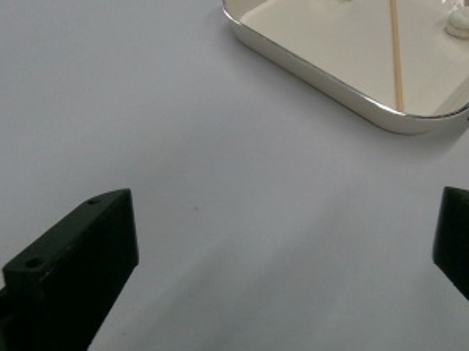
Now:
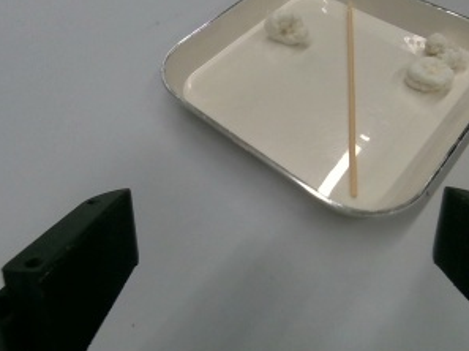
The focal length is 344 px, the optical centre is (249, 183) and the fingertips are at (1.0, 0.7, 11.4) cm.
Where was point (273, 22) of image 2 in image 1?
out of view
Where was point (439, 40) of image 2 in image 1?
out of view
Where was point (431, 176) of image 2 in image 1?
out of view
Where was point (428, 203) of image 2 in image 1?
[467, 130]
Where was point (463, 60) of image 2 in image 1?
out of view
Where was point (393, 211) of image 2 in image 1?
[439, 118]
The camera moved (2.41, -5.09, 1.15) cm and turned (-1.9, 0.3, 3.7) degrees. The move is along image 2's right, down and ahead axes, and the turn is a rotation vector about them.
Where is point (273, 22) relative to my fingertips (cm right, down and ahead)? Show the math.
Same point in image 1: out of view, so can't triangulate
Depth ≈ 21.0 cm
Right of the camera = (x - centre x) · depth / focal length = (273 - 249) · 21.0 / 344 = 1.5 cm
Down from the camera = (y - centre y) · depth / focal length = (22 - 183) · 21.0 / 344 = -9.8 cm
From the fingertips = (right, down, depth) - fingertips = (1.5, -9.8, 21.0) - (1.0, 0.7, 11.4) = (0.5, -10.5, 9.6) cm
Between the fingers? no
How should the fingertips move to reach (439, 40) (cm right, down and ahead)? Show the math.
Same point in image 1: out of view, so can't triangulate
Depth ≈ 19.7 cm
Right of the camera ≈ 11.0 cm
Down from the camera ≈ -8.3 cm
From the fingertips = (right, down, depth) - fingertips = (11.0, -8.3, 19.7) - (1.0, 0.7, 11.4) = (10.0, -9.0, 8.3) cm
Between the fingers? no
